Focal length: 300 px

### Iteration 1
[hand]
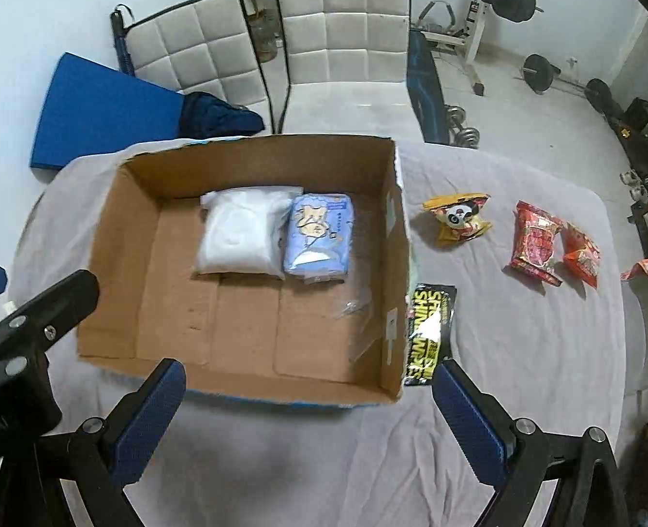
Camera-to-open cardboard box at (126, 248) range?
32.0 cm
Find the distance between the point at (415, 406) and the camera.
29.4 cm

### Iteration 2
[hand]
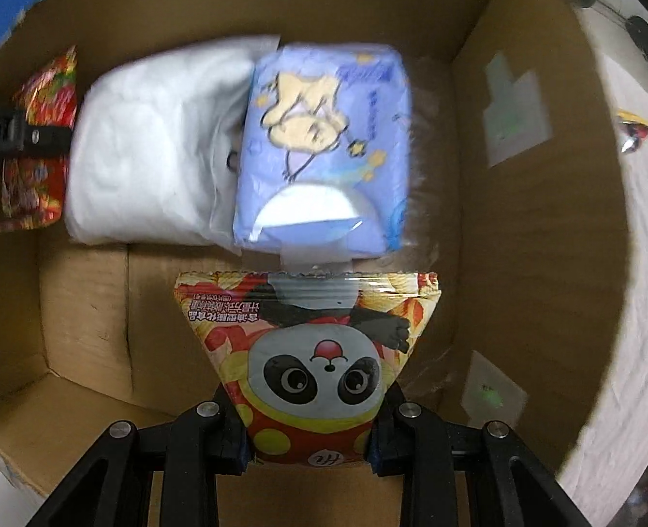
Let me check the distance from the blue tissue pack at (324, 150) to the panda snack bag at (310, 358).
7.9 cm
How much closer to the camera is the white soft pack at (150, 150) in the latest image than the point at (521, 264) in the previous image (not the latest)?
22.8 cm
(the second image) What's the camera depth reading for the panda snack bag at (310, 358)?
6.9 cm
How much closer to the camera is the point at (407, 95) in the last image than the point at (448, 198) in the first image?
22.4 cm
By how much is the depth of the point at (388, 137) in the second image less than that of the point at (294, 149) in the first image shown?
19.4 cm
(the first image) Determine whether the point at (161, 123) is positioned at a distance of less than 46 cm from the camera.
no
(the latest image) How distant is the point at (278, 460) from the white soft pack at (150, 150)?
11.8 cm
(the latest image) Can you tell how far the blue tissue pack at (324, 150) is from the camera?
11.1 cm
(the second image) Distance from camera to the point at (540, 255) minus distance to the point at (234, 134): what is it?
-4.4 cm
